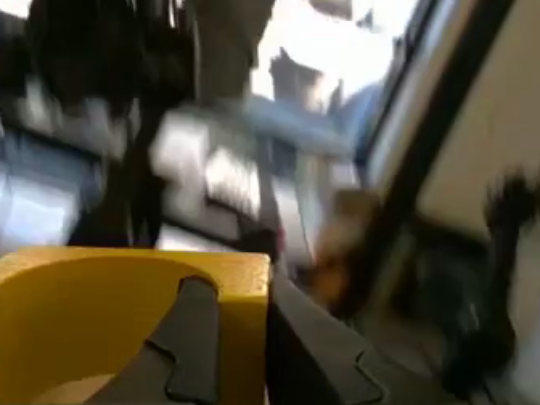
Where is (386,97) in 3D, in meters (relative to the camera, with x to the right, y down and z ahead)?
(0.757, -0.702, 3.644)

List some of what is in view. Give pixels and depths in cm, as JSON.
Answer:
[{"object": "block", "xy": [237, 304], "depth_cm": 9.2}]

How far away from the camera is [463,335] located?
86.9 centimetres

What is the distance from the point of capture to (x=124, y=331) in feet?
0.383

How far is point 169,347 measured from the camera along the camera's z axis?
0.071m

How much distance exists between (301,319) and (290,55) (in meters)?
3.350

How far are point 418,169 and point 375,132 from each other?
2943 mm

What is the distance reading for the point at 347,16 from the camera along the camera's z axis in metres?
3.287

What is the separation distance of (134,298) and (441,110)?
662mm

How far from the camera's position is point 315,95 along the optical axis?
11.190ft

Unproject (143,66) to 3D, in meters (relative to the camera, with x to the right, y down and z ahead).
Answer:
(-0.099, -0.106, 0.397)

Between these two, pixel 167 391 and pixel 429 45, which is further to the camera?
pixel 429 45

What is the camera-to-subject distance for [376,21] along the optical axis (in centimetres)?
333.3

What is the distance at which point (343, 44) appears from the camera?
11.046 feet

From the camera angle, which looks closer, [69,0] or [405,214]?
[69,0]

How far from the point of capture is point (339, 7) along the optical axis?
3.256 m

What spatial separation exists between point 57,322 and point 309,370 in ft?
0.222

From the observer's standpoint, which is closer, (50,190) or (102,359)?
(102,359)
